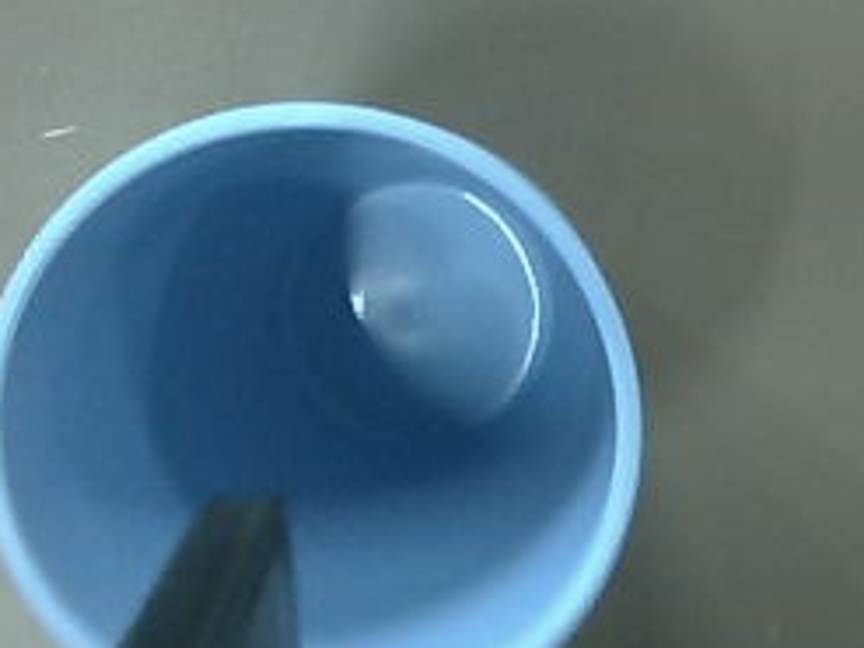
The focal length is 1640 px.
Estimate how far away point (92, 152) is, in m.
0.292
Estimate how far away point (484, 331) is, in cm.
29.4
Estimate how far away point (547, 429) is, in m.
0.276
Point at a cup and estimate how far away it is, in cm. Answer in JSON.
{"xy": [320, 306], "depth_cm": 29.3}
